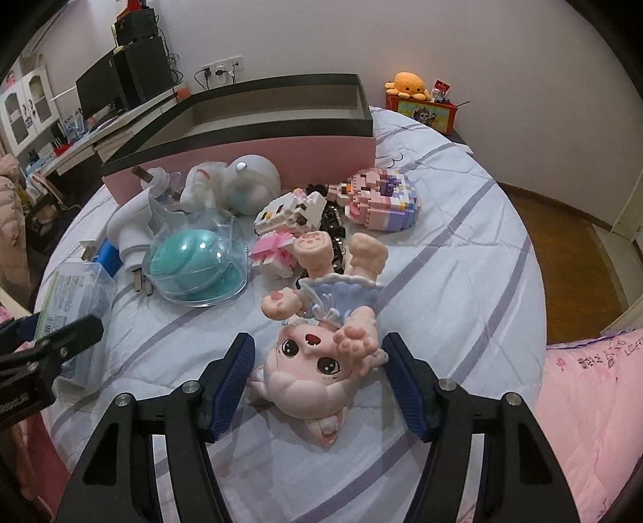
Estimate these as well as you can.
the bedspread near (462, 250) depth value: 14.5 centimeters
pixel (447, 361) distance from viewpoint: 10.5 centimeters
true distance the pink box near (321, 157) to pixel (146, 259): 14.2 centimeters
measured depth of the pink doll near (318, 362): 8.7 centimeters
depth reading for the block figures near (289, 217): 13.2 centimeters
farther target (the pink box near (321, 157), pixel (275, 333)): The pink box near (321, 157)
pixel (382, 330) distance from lens: 11.8 centimeters
